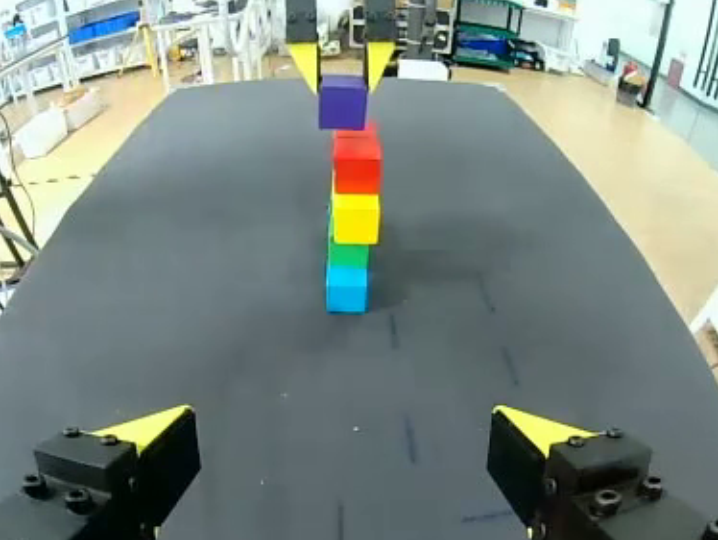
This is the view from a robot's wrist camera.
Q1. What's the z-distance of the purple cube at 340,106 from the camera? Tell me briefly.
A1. 245 millimetres from the camera.

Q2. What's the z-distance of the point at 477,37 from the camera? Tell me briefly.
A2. 3620 millimetres from the camera.

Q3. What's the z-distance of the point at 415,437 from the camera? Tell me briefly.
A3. 240 millimetres from the camera.

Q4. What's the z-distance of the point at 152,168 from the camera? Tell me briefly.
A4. 478 millimetres from the camera.

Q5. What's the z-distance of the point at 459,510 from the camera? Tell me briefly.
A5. 204 millimetres from the camera.

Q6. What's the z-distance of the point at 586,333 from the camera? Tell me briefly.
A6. 301 millimetres from the camera.

